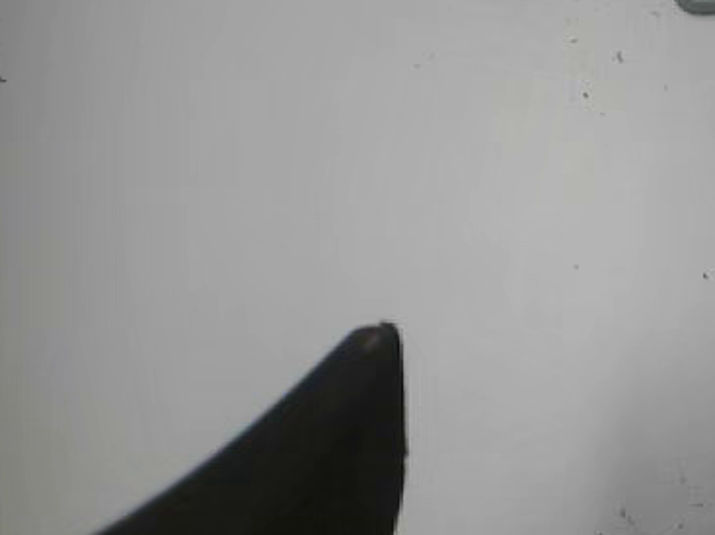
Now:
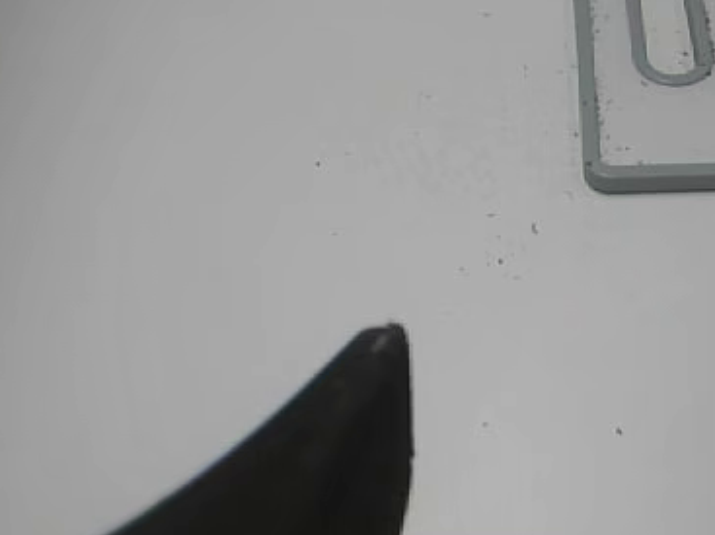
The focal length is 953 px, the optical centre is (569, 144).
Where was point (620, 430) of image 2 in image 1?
[703, 279]
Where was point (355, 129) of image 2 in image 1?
out of view
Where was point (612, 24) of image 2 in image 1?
out of view
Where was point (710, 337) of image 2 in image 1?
out of view
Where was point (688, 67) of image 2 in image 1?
out of view
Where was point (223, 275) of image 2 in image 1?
[310, 109]
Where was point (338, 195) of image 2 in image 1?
[414, 18]
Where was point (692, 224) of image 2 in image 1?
out of view
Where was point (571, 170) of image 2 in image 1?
out of view
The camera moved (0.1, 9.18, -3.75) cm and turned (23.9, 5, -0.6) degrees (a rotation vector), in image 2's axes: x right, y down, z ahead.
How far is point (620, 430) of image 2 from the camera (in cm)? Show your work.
Same point in image 1: (703, 279)
Lens distortion: small
Corrected for the turn = (703, 279) rotated by (-23.9, -5, 0.6) degrees = (629, 736)
Disparity in y = 736 - 430 = 306 px
Pixels from centre = 736 - 144 = 592 px
Depth = (focal length · move down - pixels from centre · move ahead) / disparity = (953 · 9.18 - 592 · (-3.75)) / 306 = (8748.54 - (-2220)) / 306 = 10968.54 / 306 = 35.8 cm
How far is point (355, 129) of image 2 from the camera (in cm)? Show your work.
Same point in image 1: out of view, so can't triangulate
Estimated depth ≈ 45.4 cm
